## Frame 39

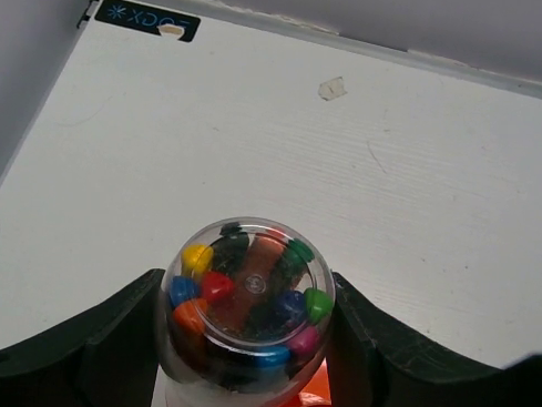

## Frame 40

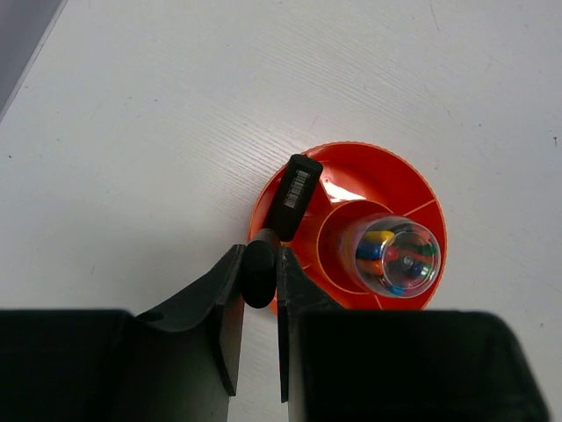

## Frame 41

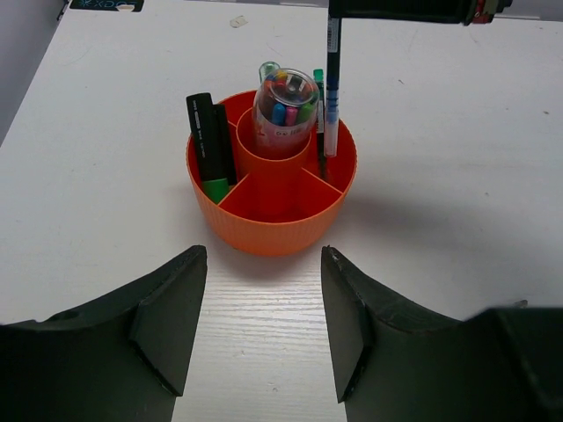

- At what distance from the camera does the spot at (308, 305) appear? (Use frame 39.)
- 115 millimeters from the camera.
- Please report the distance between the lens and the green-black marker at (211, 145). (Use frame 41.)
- The green-black marker at (211, 145) sits about 300 millimeters away.
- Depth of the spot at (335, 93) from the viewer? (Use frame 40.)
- Estimated at 348 millimeters.
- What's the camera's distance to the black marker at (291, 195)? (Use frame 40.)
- 250 millimeters.
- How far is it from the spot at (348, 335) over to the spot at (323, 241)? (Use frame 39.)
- They're about 283 millimeters apart.
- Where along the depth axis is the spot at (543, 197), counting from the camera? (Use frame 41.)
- The spot at (543, 197) sits about 410 millimeters away.
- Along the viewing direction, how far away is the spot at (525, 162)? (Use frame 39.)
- Roughly 419 millimeters.
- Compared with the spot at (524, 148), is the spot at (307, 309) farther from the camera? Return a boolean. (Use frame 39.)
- False
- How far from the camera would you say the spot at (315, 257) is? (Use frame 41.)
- That's 359 millimeters.
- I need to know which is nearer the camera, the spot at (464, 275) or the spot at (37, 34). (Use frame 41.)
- The spot at (464, 275).
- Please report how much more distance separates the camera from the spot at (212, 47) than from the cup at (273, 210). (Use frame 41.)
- Roughly 171 millimeters farther from the camera.
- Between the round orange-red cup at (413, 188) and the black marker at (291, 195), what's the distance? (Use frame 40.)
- Estimated: 98 millimeters.
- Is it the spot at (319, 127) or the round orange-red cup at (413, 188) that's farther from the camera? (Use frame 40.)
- The spot at (319, 127) is the farther one.
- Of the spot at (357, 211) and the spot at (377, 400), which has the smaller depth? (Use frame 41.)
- The spot at (377, 400), I think.
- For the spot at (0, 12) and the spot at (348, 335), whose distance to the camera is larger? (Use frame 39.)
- The spot at (0, 12) is further away.
